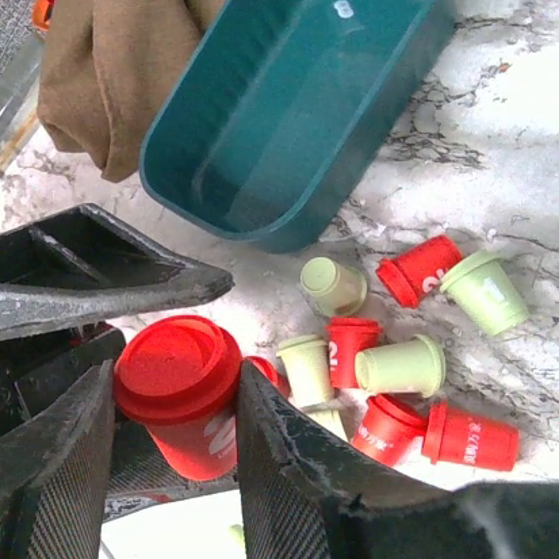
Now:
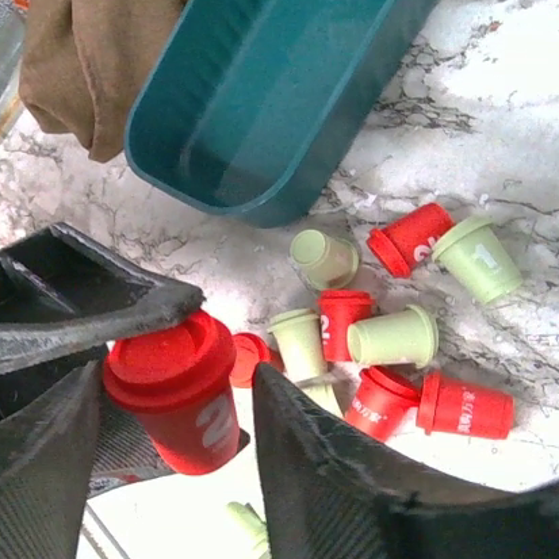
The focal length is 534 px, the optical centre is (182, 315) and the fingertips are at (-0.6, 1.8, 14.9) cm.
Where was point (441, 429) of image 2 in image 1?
[447, 459]
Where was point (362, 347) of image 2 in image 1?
[369, 374]
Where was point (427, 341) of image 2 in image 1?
[433, 371]
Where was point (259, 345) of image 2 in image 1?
[266, 369]
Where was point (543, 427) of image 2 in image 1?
[548, 460]
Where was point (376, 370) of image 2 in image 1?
[383, 397]
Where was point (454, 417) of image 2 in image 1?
[459, 447]
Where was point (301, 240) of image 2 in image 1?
[311, 266]
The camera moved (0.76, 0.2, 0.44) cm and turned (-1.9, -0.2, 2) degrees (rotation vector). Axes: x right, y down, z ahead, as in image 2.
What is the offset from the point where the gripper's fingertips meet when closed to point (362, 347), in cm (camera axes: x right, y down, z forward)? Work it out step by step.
In image 1: (369, 374)
Lens distortion: small, but there's too little parallax to triangulate reliably
Estimated depth ~ 29.4 cm
Right of the camera = (x - centre x) * depth / focal length = (362 - 182) * 29.4 / 534 = 9.9 cm
Down from the camera = (y - centre y) * depth / focal length = (347 - 315) * 29.4 / 534 = 1.8 cm
Offset = (right, down, depth) - fingertips = (9.9, 1.8, 29.4) - (-0.6, 1.8, 14.9) = (10.5, 0.0, 14.5) cm
Between the fingers? no
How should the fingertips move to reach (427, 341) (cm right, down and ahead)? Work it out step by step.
In image 1: (433, 371)
Lens distortion: small
Without the rotation = (433, 371) rotated by (1.9, 0.2, -2) degrees = (436, 344)
Parallax in x = 436 - 427 = 9 px, too small to triangulate
Estimated depth ~ 28.9 cm
Right of the camera = (x - centre x) * depth / focal length = (427 - 182) * 28.9 / 534 = 13.3 cm
Down from the camera = (y - centre y) * depth / focal length = (341 - 315) * 28.9 / 534 = 1.4 cm
Offset = (right, down, depth) - fingertips = (13.3, 1.4, 28.9) - (-0.6, 1.8, 14.9) = (13.9, -0.4, 14.0) cm
Between the fingers? no
